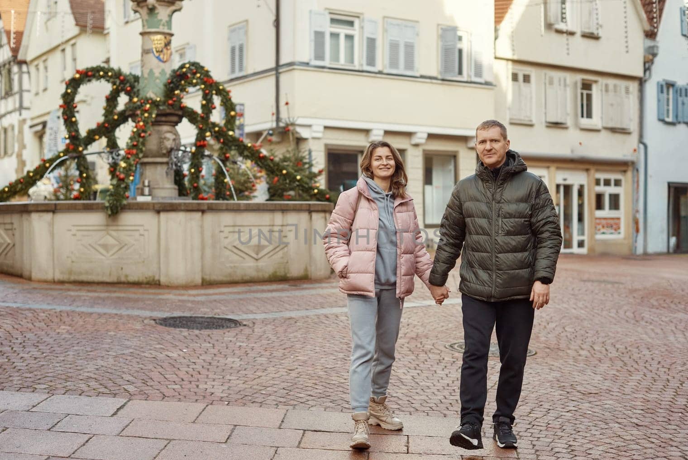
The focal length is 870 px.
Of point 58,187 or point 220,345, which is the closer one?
point 220,345

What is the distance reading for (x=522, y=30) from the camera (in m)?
26.3

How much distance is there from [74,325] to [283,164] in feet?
22.5

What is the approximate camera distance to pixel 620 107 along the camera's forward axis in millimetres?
28950

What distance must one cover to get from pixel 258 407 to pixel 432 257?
16.8 m

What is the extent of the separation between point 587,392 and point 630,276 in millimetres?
11993

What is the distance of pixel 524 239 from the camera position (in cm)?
481

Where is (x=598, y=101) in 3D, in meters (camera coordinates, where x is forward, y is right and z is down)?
(28.62, 8.38, -4.22)

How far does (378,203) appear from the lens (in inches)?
203

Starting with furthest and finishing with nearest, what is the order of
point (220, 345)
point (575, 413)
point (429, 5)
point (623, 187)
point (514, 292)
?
point (623, 187) > point (429, 5) > point (220, 345) > point (575, 413) > point (514, 292)

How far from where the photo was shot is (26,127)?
4181 centimetres

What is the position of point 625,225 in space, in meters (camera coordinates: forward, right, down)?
(29.56, 9.59, -0.14)

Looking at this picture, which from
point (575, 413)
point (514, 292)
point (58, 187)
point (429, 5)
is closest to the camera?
point (514, 292)

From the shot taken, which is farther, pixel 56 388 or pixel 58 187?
pixel 58 187

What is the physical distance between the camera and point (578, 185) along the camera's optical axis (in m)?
28.3

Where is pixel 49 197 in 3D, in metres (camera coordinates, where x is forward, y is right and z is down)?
(19.24, -6.54, -0.72)

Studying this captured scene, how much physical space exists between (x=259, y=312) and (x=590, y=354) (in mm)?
3977

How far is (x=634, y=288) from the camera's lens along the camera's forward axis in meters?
15.1

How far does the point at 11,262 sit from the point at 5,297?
2.96 m

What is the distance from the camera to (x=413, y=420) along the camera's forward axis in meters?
5.58

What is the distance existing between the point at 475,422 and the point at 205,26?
22.7 m

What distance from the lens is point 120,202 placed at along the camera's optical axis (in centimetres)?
1265
